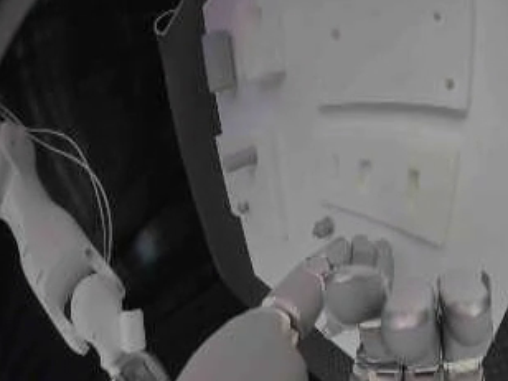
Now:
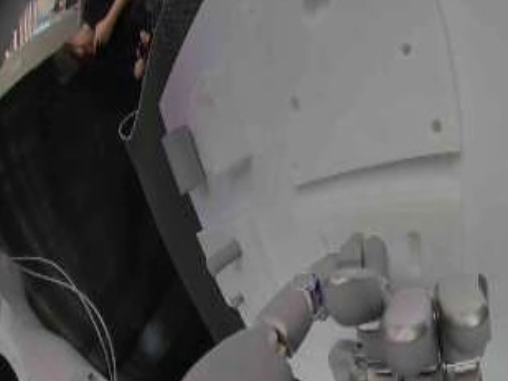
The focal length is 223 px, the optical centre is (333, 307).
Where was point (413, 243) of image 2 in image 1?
[412, 178]
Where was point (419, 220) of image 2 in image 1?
[421, 160]
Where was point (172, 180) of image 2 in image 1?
[202, 78]
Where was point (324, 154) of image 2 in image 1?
[350, 83]
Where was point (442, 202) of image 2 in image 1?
[443, 150]
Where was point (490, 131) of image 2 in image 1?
[496, 104]
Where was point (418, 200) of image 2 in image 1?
[422, 143]
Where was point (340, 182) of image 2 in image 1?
[360, 112]
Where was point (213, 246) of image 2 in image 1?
[230, 147]
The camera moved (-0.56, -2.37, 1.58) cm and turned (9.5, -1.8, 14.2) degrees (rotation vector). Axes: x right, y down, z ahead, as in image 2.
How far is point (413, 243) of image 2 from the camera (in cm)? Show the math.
Same point in image 1: (412, 178)
Lens distortion: too large to triangulate
Depth ≈ 11.3 cm
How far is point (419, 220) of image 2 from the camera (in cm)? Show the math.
Same point in image 1: (421, 160)
Lens distortion: too large to triangulate
Depth ≈ 10.5 cm
